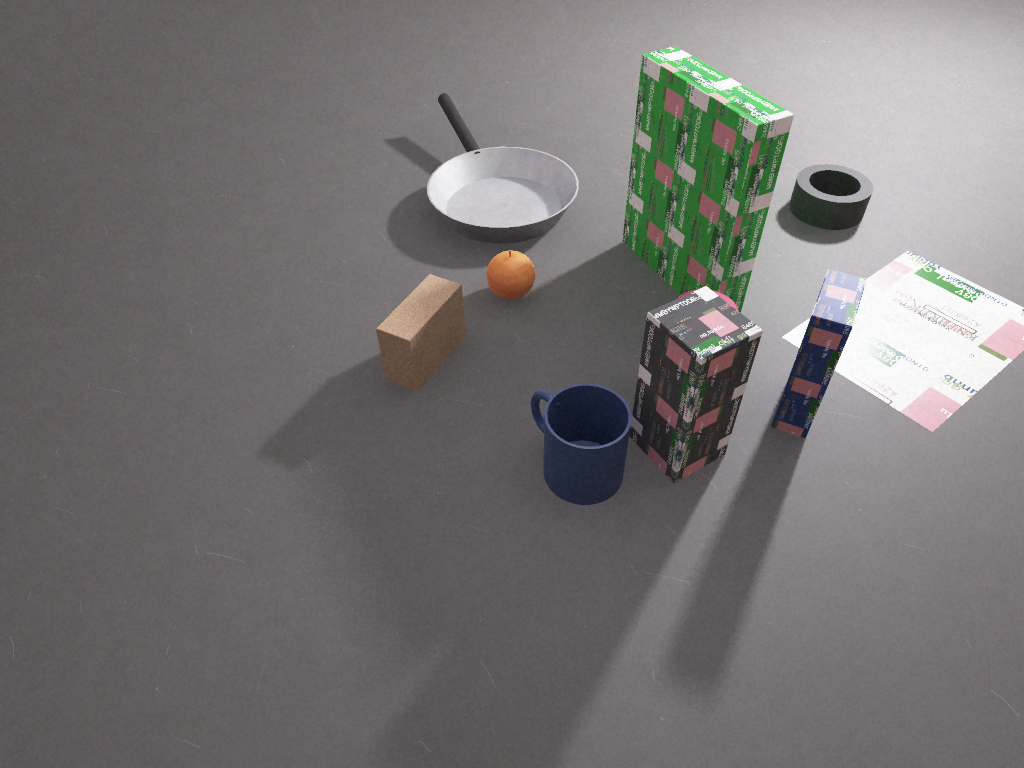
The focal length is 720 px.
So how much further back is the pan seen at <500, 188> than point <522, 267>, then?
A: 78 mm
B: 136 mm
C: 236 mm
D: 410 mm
C
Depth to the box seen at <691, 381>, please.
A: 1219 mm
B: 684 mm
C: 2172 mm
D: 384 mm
B
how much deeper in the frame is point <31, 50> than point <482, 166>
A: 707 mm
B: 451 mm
B
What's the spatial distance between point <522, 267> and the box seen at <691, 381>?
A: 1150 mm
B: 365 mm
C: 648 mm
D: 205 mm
B
